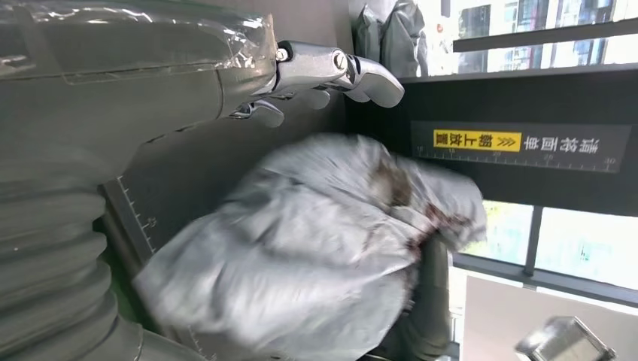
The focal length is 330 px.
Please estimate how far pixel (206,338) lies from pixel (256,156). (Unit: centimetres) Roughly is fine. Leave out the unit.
17

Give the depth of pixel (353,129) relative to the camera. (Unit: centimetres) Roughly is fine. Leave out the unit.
45

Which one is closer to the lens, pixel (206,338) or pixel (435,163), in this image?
pixel (206,338)

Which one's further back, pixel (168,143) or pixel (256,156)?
pixel (256,156)

